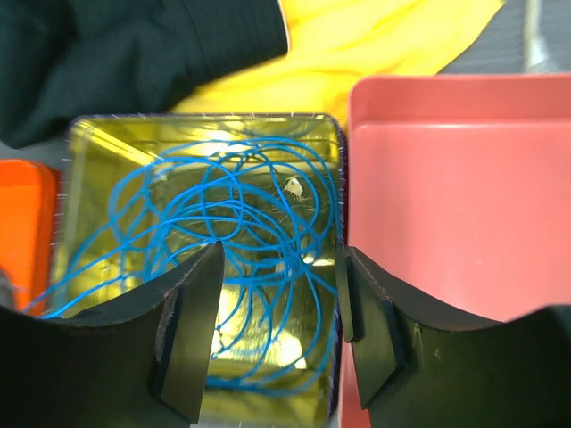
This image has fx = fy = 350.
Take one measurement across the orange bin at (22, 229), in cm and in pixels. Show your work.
Actual span ≈ 8.9 cm
Edges: (28, 161), (28, 303)
Apparent span = 303 - 161 = 142 px
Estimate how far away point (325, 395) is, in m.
0.214
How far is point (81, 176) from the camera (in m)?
0.222
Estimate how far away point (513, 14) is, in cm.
25.3
